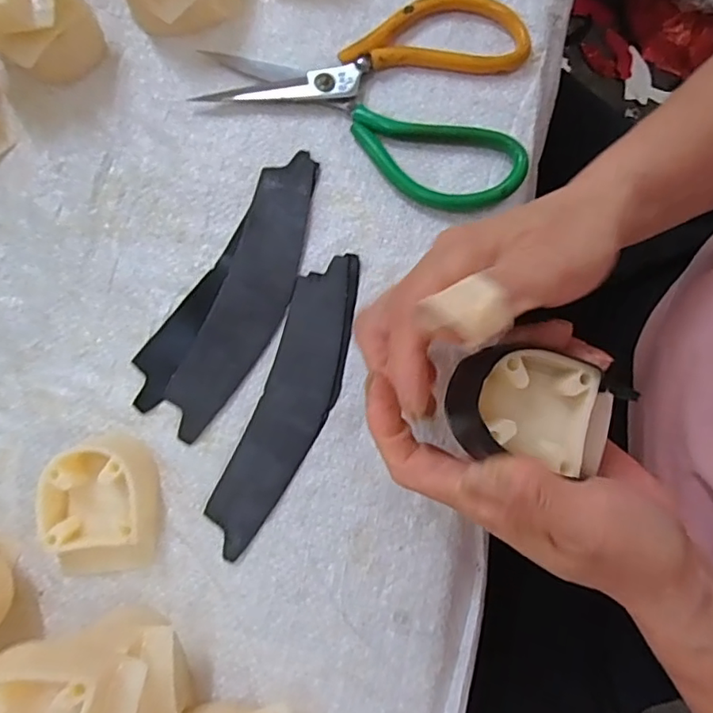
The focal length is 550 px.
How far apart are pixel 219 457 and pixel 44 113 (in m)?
0.220

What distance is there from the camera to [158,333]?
1.008ft

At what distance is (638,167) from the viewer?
21.8 cm

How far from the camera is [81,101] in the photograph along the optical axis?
331 millimetres

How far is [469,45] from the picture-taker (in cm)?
31.0

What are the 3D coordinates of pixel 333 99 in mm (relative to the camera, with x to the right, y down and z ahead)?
(-12, -147, 307)

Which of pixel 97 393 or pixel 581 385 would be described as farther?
pixel 97 393

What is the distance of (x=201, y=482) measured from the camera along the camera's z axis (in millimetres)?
300

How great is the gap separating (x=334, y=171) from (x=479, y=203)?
0.084 meters

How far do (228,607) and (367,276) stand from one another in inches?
6.95

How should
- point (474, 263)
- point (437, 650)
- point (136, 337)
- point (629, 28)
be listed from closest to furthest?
point (474, 263) < point (437, 650) < point (136, 337) < point (629, 28)

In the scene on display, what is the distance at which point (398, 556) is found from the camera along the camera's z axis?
284 millimetres

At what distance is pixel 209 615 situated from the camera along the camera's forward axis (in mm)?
293

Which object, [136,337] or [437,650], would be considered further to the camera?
[136,337]

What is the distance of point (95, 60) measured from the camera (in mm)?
334

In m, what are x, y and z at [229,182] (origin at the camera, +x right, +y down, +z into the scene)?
(-0.070, -0.099, 0.315)

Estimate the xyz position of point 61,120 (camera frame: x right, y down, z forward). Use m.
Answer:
(-0.166, -0.137, 0.329)

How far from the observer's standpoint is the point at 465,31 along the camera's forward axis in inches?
12.16

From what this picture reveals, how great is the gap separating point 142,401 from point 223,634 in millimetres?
120

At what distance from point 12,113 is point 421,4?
24.2cm

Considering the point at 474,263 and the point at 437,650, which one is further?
the point at 437,650

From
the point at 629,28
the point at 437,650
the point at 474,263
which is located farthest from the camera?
the point at 629,28

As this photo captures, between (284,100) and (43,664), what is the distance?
28.1cm
